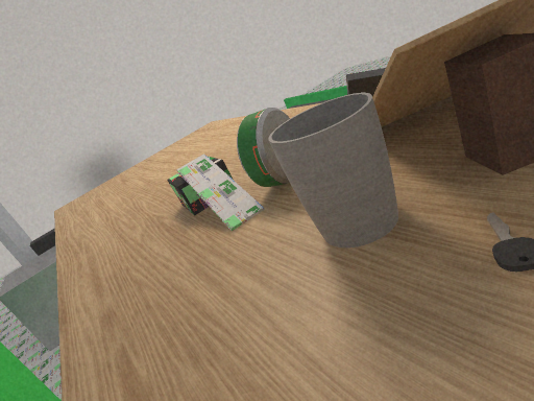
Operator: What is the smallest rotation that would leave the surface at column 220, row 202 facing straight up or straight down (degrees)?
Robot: 23
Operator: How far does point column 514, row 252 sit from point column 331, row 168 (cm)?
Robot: 10.4
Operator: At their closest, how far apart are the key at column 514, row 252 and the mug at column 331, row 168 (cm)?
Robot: 5.4
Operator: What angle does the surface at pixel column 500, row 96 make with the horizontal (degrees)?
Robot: 90
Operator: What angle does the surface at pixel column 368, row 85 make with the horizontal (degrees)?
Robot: 90
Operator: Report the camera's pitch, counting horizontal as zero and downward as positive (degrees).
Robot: 22
